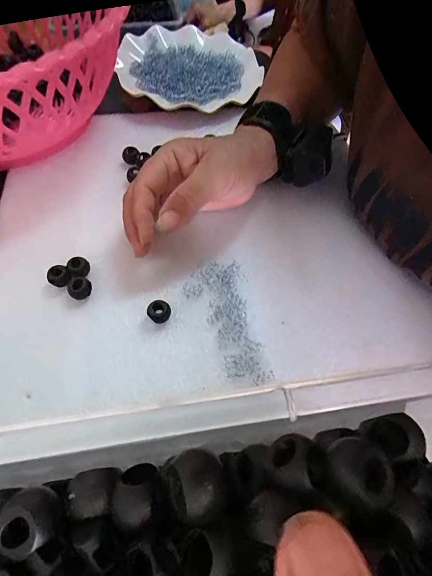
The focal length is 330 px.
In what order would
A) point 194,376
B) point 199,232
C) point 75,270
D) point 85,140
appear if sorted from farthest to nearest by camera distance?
point 85,140
point 199,232
point 75,270
point 194,376

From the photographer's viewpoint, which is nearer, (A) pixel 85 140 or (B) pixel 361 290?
(B) pixel 361 290

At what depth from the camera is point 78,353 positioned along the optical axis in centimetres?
24.5

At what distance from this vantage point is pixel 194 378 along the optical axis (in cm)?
23.4

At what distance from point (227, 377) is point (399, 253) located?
6.39 inches

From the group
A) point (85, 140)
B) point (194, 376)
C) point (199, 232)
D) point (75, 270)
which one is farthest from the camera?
point (85, 140)

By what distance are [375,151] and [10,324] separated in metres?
0.314

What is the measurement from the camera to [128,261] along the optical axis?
287mm

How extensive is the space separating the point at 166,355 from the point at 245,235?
0.419ft

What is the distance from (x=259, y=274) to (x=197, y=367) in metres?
0.093

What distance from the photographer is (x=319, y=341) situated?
0.239 metres

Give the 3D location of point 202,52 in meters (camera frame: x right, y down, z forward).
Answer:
(-0.018, -0.313, 0.431)

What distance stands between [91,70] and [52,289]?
0.190 metres

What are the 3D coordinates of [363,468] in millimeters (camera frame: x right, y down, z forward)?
(40, 49, 87)

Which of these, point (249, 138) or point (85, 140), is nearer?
point (249, 138)

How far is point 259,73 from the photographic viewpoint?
1.356 ft

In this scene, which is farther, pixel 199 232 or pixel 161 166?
pixel 199 232

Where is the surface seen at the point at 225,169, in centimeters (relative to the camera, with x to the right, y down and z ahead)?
(0.7, -8.9, 24.4)

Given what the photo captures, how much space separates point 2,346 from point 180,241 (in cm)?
16.0

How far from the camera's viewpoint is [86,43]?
248mm

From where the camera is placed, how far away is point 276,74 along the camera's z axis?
32.8 cm

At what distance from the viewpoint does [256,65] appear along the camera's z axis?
42.1 cm

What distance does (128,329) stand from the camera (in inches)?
10.01
